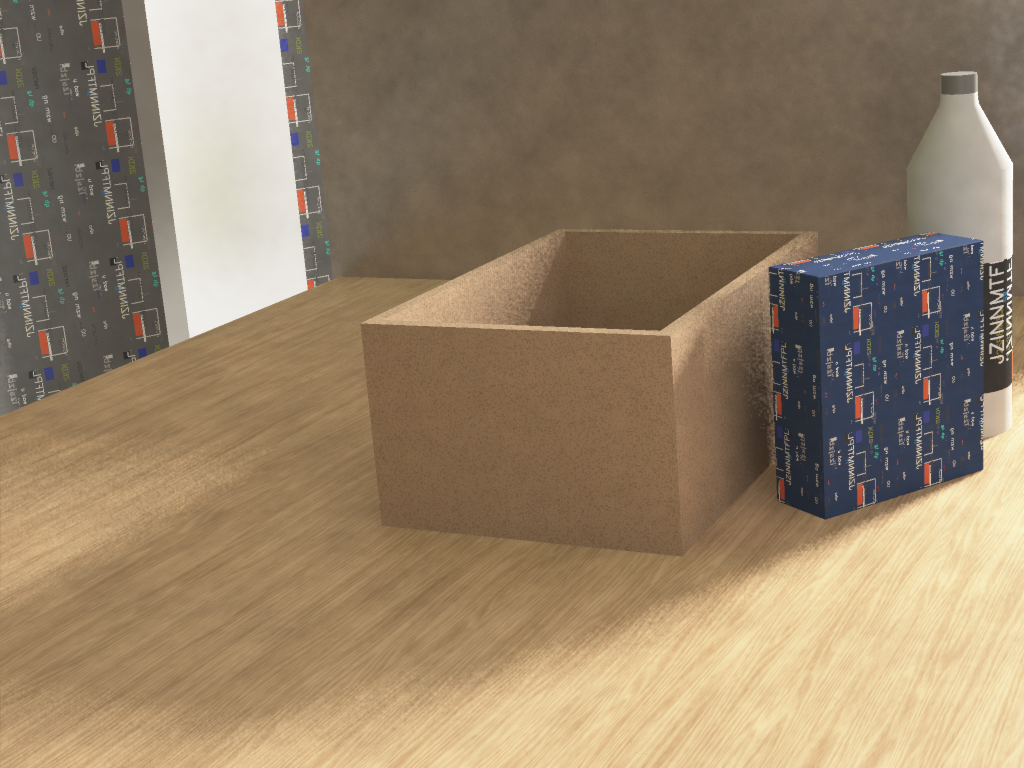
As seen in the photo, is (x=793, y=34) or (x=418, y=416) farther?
(x=793, y=34)

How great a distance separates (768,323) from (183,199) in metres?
2.60

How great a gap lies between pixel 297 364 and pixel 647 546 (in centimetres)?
73.7

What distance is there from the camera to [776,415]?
1.31 m

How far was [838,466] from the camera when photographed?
1.28 m

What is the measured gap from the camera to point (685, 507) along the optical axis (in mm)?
1237

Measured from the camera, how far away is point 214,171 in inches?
152.66

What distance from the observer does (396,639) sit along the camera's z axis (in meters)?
1.13

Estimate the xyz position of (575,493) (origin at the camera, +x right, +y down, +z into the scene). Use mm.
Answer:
(48, 83, 1262)

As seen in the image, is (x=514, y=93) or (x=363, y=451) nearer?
(x=363, y=451)

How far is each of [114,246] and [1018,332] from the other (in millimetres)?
2927

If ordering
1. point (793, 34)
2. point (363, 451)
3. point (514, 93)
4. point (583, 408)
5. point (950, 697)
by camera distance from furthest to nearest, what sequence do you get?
point (514, 93) > point (793, 34) > point (363, 451) > point (583, 408) > point (950, 697)

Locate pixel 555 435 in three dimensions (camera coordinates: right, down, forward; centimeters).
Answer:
(3.3, 3.9, 125.6)

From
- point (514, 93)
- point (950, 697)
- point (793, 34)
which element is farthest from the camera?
point (514, 93)

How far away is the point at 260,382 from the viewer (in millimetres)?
1818

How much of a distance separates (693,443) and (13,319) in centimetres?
320.8

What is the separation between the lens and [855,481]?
129.4 centimetres

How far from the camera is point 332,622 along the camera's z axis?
46.04 inches

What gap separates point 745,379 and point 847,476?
0.12 metres

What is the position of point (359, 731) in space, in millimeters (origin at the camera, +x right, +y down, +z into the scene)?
(-93, 211, 1007)

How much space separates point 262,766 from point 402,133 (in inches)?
54.32

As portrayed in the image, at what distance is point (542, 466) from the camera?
126.8cm
